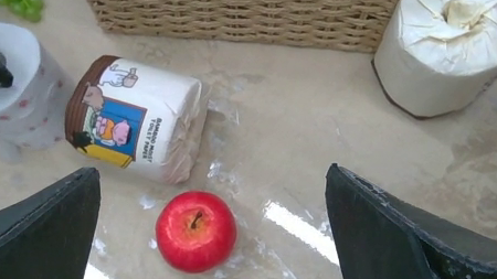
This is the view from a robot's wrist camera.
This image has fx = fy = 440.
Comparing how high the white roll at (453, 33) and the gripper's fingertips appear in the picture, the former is higher.
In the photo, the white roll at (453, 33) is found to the right of the gripper.
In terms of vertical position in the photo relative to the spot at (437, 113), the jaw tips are further down.
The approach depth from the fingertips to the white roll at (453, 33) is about 8.8 inches.
